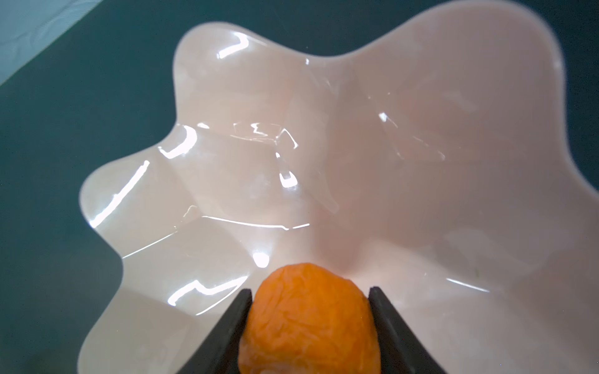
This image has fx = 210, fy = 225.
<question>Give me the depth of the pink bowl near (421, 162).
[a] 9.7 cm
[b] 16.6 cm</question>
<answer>a</answer>
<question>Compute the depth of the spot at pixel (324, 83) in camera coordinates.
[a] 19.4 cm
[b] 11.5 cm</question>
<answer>b</answer>
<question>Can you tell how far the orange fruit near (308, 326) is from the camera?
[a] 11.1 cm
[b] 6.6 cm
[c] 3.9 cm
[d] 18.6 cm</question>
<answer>b</answer>
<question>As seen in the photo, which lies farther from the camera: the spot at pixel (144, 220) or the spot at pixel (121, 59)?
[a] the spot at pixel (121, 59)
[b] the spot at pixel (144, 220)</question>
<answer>a</answer>
